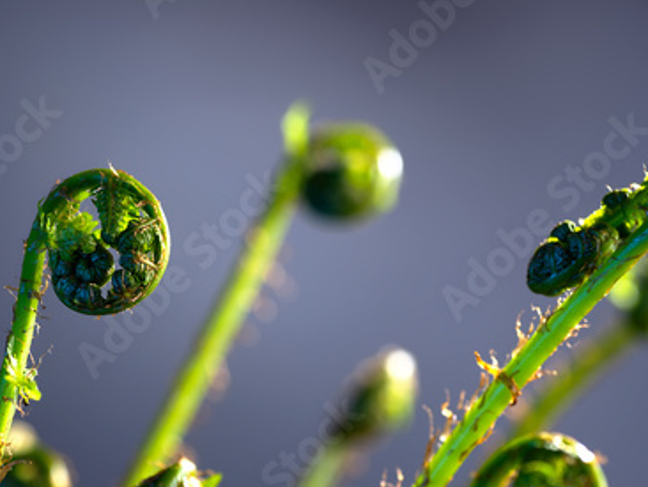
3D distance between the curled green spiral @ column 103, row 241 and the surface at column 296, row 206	7.5 centimeters
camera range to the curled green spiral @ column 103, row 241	23.7 centimeters
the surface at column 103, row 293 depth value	23.4 centimeters
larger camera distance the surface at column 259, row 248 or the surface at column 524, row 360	the surface at column 259, row 248
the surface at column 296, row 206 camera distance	30.2 centimeters
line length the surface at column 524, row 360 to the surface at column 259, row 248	8.3 centimeters
